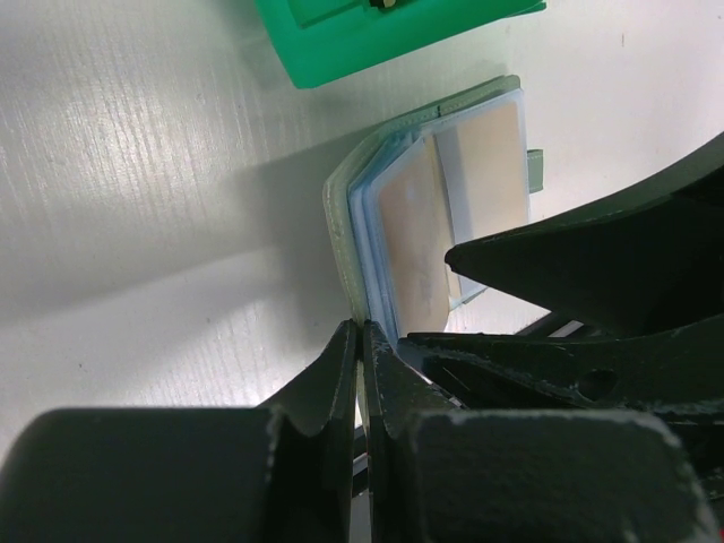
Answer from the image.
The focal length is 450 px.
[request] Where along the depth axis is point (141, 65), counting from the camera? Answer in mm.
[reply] 127 millimeters
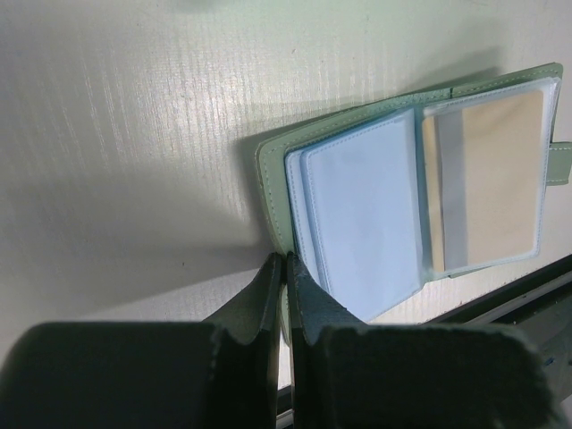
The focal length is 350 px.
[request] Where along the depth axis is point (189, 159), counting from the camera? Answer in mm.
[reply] 126 millimeters
